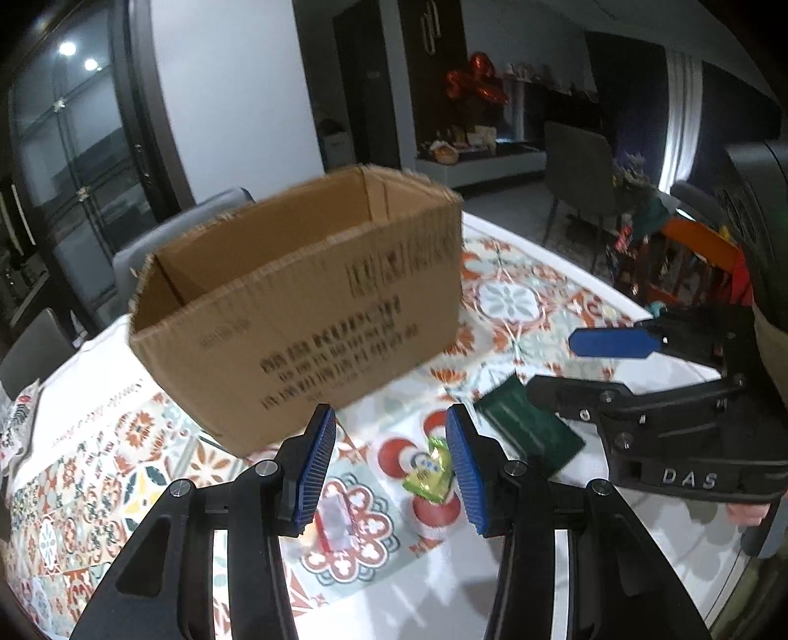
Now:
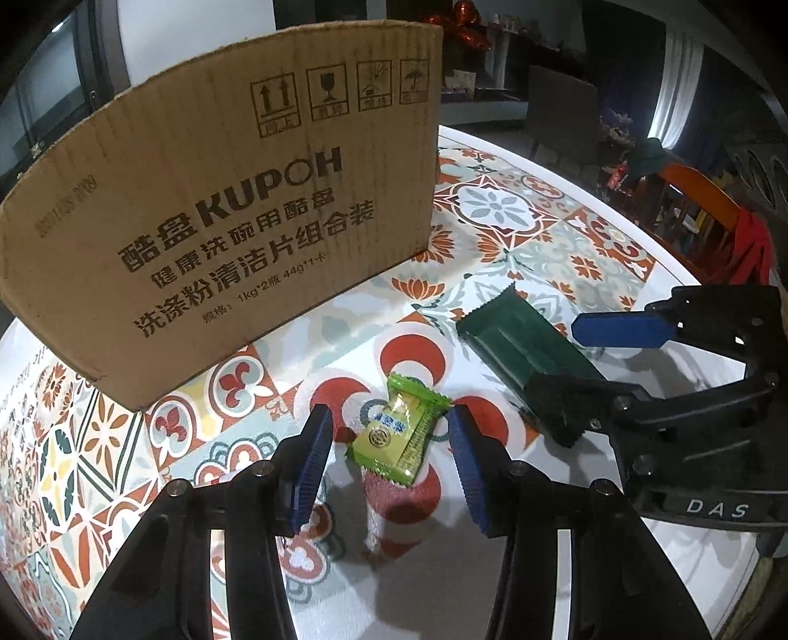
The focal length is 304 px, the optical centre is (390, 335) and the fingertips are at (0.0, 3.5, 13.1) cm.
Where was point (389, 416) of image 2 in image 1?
[429, 462]
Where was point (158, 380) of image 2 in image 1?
[264, 438]
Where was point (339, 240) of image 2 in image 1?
[396, 348]
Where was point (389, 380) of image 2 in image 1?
[429, 439]
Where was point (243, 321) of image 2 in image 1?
[331, 400]
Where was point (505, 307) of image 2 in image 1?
[508, 389]
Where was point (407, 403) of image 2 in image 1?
[440, 453]
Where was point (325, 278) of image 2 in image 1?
[386, 371]
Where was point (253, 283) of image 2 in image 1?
[341, 378]
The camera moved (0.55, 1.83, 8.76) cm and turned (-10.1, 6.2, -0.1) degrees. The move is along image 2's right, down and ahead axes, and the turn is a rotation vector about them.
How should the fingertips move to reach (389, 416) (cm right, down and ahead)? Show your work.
In image 1: (429, 462)
Lens distortion: too large to triangulate
Estimated depth: about 13.0 cm
Right of the camera = (x - centre x) * depth / focal length = (389 - 390) * 13.0 / 304 = 0.0 cm
Down from the camera = (y - centre y) * depth / focal length = (416 - 335) * 13.0 / 304 = 3.5 cm
Offset = (right, down, depth) - fingertips = (0.0, 3.5, 13.0) - (0.0, 3.5, 13.1) = (0.0, 0.0, -0.1) cm
Would the fingertips close on that exact spot? yes
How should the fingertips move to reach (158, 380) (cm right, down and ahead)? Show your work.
In image 1: (264, 438)
Lens distortion: too large to triangulate
Estimated depth: about 13.5 cm
Right of the camera: about -13.2 cm
Down from the camera: about 2.6 cm
Offset = (right, down, depth) - fingertips = (-13.2, 2.6, 13.5) - (0.0, 3.5, 13.1) = (-13.2, -0.9, 0.4) cm
Would the fingertips close on that exact spot? no
